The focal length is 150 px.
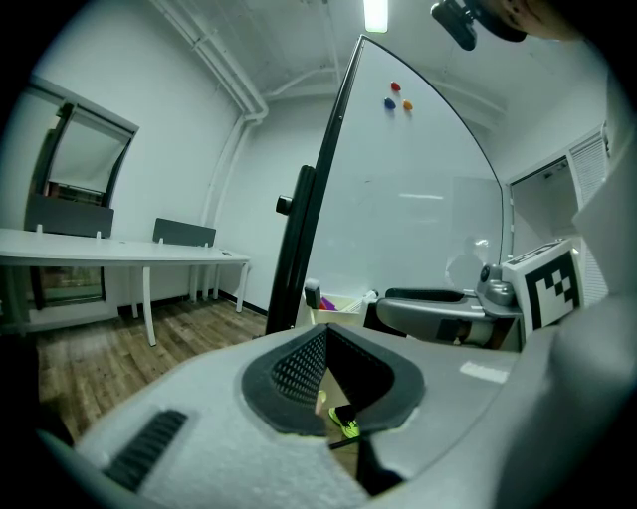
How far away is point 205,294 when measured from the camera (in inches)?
69.79

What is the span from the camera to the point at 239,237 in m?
1.905

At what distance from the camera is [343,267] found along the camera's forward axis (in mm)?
221

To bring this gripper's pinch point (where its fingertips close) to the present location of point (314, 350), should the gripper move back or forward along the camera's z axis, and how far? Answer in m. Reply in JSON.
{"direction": "back", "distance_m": 0.023}

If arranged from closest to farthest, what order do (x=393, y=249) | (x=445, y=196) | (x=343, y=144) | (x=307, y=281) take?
(x=307, y=281) < (x=343, y=144) < (x=393, y=249) < (x=445, y=196)

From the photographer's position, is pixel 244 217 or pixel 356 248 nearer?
pixel 356 248

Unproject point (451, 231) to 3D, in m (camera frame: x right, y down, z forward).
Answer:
(0.335, -0.056, 0.313)

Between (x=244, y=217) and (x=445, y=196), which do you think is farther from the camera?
(x=244, y=217)

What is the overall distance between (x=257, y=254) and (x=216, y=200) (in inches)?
38.19

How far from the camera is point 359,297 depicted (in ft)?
0.749

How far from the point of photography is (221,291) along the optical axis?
202.2 cm

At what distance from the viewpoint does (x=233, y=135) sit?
158.9 centimetres

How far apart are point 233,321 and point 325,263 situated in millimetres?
1910

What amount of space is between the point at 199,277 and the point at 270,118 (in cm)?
257.5

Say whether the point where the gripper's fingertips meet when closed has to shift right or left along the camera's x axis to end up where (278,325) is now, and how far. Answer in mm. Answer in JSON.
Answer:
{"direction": "left", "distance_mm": 66}

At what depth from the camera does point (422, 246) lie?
274 millimetres

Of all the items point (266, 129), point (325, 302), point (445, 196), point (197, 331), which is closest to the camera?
point (325, 302)

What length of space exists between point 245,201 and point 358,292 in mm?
2119

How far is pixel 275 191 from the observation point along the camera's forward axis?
5.946 ft

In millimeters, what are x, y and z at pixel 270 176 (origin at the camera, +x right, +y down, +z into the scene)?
(-673, -1018, 1816)

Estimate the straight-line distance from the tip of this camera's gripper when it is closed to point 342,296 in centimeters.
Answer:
11.4

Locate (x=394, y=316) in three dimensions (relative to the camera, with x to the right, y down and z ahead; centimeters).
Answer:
(7.0, 6.1, 12.8)

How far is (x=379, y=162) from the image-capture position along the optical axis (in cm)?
22.6

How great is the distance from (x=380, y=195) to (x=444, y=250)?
0.234 meters

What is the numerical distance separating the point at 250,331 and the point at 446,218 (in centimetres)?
190.5

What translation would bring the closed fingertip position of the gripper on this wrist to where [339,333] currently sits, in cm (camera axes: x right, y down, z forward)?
(0.5, 0.1, -1.7)

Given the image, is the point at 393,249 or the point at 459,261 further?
the point at 459,261
